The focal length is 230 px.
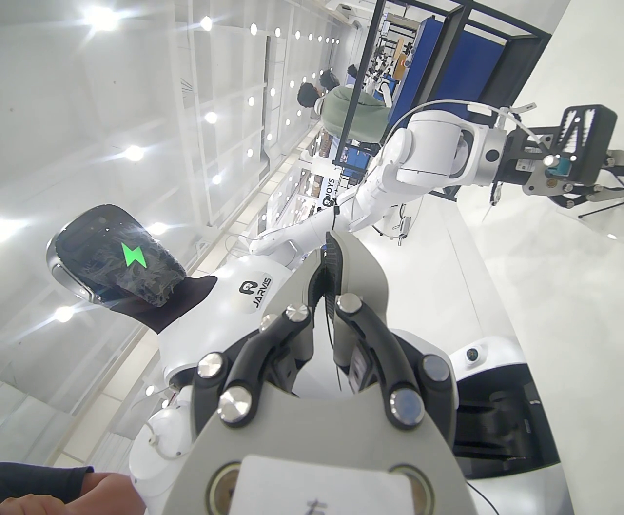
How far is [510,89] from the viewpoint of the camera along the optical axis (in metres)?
0.95

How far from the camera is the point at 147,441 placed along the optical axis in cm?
30.2

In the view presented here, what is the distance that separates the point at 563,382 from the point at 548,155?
29.9 cm

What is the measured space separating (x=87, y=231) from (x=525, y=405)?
4.093ft

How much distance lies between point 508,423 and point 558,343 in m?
0.66

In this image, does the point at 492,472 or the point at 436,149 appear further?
the point at 492,472

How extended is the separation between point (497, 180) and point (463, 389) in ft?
2.95

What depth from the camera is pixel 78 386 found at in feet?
9.46

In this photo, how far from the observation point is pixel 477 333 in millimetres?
1296

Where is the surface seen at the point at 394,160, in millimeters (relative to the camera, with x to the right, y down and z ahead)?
(117, -127, 354)

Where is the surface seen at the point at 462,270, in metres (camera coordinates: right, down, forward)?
(1.017, 0.191, 1.628)

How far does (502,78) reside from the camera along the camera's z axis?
1.03 meters

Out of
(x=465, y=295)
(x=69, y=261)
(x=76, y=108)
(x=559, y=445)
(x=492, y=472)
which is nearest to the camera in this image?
(x=559, y=445)

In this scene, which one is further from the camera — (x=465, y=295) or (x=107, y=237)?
(x=465, y=295)

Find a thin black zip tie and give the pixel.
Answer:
(336, 209)

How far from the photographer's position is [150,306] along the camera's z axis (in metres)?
0.43

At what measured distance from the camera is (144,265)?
1.396ft

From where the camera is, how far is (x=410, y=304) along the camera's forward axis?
86.77 inches
